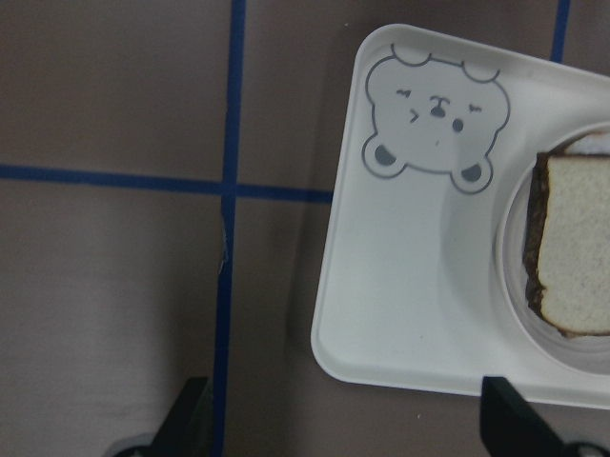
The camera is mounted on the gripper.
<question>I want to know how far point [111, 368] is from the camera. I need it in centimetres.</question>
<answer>About 32.6 centimetres from the camera.</answer>
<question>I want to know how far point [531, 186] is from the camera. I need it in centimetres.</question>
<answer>About 34.2 centimetres from the camera.</answer>
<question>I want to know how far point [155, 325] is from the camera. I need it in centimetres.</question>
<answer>About 32.9 centimetres from the camera.</answer>
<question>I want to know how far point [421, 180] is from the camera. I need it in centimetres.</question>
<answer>About 34.6 centimetres from the camera.</answer>
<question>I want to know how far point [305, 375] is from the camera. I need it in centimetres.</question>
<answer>About 34.7 centimetres from the camera.</answer>
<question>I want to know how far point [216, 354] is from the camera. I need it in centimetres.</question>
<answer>About 33.6 centimetres from the camera.</answer>
